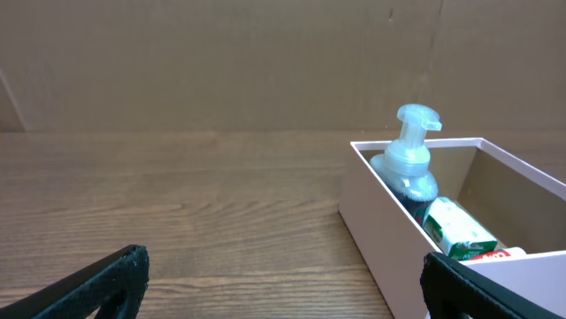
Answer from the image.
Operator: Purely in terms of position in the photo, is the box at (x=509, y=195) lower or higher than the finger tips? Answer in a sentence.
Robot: In the photo, the box at (x=509, y=195) appears higher than the finger tips.
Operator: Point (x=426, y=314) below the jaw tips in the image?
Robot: Yes.
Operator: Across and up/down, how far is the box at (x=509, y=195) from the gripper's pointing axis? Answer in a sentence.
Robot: It's 26.9 cm to the right and 11.3 cm down in the gripper's frame.
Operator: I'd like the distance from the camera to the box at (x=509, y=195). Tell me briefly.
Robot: Estimated at 33.7 cm.
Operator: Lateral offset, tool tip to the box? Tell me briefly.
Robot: For the box: 26.9 cm to the right.
